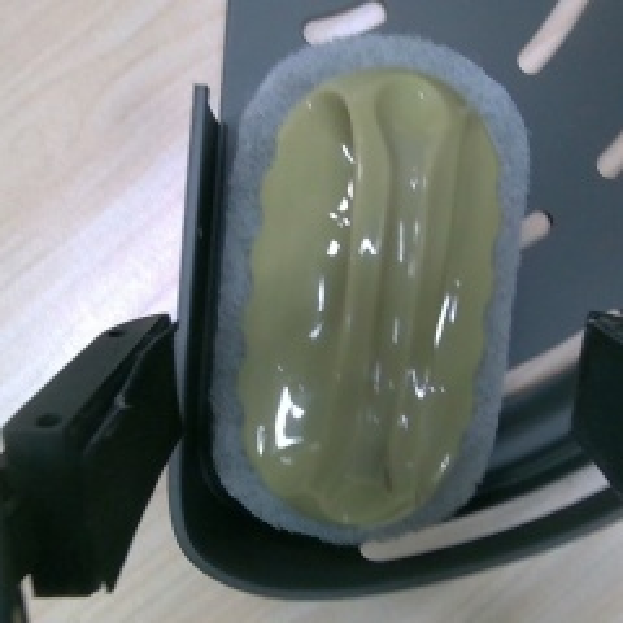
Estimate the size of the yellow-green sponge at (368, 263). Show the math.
True span ~ 13.4 cm
Edge pixels: (338, 540), (394, 37)
Apparent span = sqrt((394 - 338)**2 + (540 - 37)**2) = 506 px
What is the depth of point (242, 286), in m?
0.145
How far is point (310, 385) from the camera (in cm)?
13.7
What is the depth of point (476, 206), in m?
0.139
